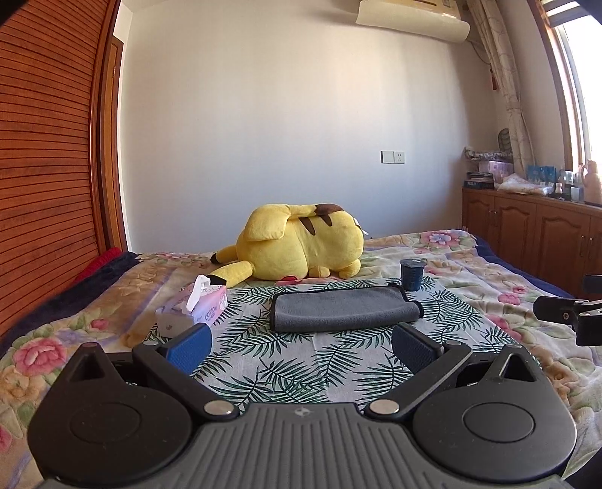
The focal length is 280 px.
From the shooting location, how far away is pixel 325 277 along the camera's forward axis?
81.7 centimetres

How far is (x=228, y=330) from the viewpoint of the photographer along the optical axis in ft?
1.624

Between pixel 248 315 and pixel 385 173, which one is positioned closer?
pixel 248 315

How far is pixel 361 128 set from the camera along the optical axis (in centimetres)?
166.3

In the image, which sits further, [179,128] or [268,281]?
[179,128]

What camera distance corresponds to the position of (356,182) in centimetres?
175.9

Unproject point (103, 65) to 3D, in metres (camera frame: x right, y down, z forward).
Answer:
(-0.733, -0.713, 0.628)

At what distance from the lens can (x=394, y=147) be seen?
170.4cm

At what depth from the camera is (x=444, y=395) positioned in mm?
61

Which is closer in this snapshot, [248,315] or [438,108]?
[248,315]

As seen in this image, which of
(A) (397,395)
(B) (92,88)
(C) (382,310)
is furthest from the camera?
(B) (92,88)

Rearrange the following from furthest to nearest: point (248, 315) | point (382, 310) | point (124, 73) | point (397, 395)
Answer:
1. point (124, 73)
2. point (248, 315)
3. point (382, 310)
4. point (397, 395)

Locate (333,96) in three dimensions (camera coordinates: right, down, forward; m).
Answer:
(0.192, -1.064, 1.593)

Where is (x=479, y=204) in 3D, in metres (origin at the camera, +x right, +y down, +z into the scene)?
(1.194, -0.384, 1.610)

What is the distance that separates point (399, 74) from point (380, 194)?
35.48 inches

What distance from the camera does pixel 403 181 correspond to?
5.805ft

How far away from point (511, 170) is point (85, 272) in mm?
2320

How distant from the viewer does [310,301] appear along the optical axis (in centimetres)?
59.3

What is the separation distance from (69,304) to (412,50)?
2343 mm

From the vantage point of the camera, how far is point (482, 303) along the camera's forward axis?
571 mm

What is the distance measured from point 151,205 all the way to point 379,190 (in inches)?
61.45

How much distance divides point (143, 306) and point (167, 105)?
156.7cm

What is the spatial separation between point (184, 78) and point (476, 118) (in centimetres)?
213.9
